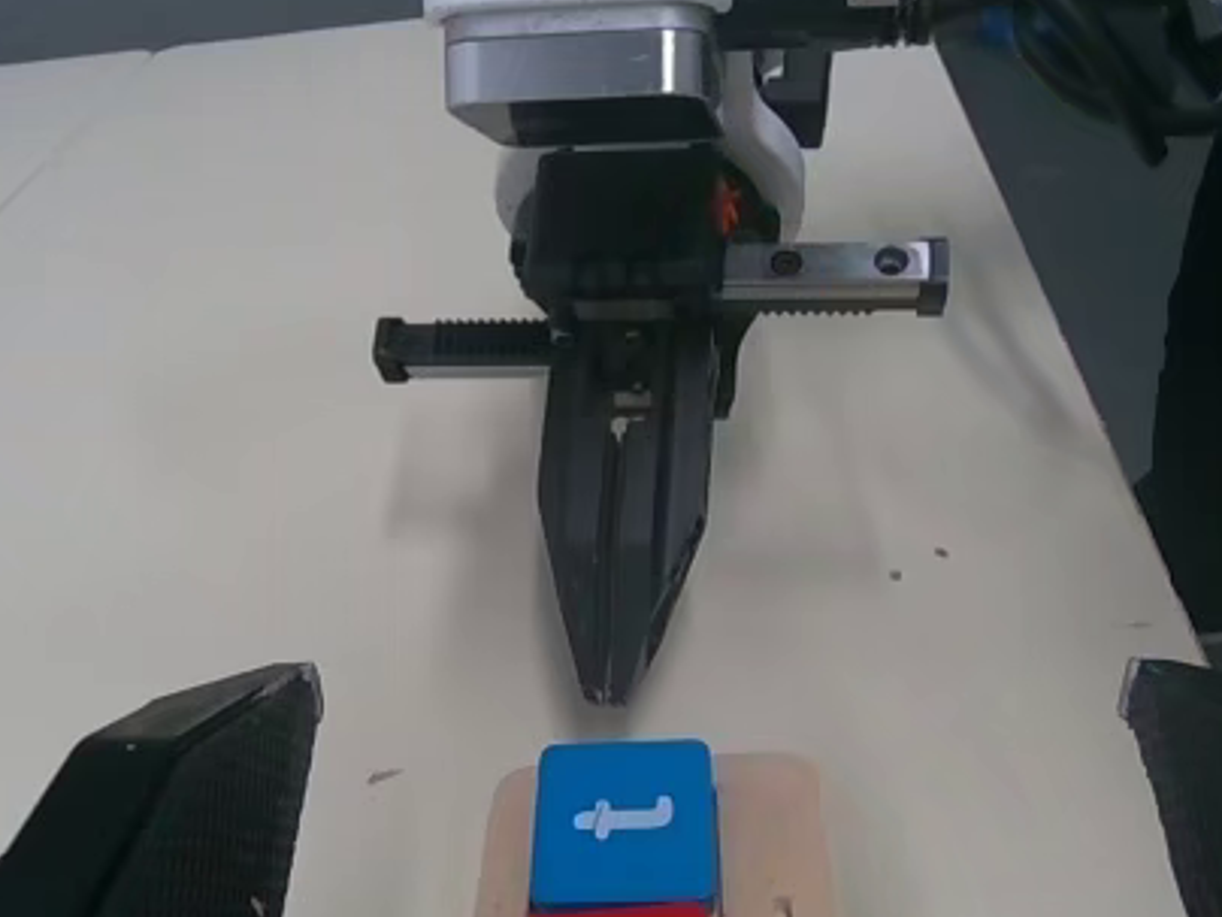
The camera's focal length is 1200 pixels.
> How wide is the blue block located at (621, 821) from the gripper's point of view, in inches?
About 1.2 in across.
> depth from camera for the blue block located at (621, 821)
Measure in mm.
It's 203 mm away.
